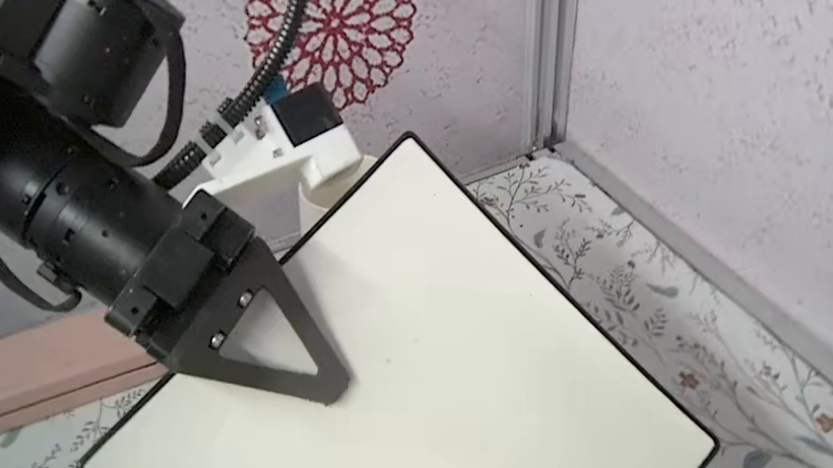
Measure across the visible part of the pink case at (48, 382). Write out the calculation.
Real span ≈ 6.9 cm
Edges: (30, 330), (58, 411)
Apparent span = √((58 - 30)² + (411 - 330)²) = 86 px
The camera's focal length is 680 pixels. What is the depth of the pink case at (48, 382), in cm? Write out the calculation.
Distance from the camera = focal length × real span / apparent span = 680 × 6.9 / 86 = 54.6 cm
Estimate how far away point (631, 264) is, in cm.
60.9
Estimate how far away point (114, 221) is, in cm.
30.0
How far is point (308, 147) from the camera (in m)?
0.34
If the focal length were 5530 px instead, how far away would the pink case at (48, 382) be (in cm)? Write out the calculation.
Distance from the camera = focal length × real span / apparent span = 5530 × 6.9 / 86 = 443.7 cm
